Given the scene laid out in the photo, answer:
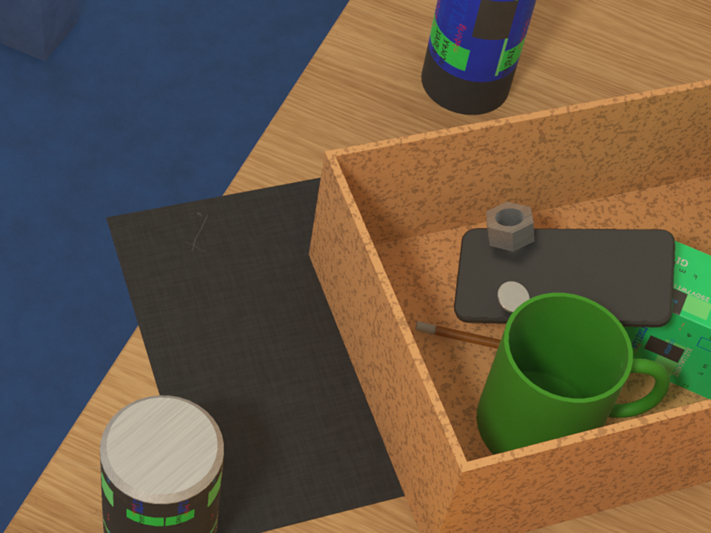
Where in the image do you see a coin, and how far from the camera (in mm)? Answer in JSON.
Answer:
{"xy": [512, 295], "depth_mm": 1035}

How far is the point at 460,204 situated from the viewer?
1.12 metres

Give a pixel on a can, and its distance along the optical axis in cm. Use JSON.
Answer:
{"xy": [161, 468], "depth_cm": 87.4}

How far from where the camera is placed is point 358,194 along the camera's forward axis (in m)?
1.07

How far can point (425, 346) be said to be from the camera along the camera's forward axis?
107.8 cm

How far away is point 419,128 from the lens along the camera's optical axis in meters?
1.21

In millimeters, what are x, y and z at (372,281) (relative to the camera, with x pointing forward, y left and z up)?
(979, -11, -10)

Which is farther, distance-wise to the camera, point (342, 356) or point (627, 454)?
point (342, 356)

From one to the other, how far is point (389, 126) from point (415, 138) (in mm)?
169

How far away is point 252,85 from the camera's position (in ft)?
8.00

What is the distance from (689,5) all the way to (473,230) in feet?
1.31

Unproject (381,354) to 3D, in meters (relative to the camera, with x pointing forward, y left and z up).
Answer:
(0.992, -0.018, -0.059)

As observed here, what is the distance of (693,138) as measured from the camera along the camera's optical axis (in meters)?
1.16

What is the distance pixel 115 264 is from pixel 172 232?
3.604 ft

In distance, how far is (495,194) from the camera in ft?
3.70

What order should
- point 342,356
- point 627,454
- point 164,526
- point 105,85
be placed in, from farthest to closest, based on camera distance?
point 105,85
point 342,356
point 627,454
point 164,526

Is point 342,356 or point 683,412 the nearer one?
point 683,412

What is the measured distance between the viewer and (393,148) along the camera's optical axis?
1037 millimetres

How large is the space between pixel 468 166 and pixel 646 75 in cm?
27.1
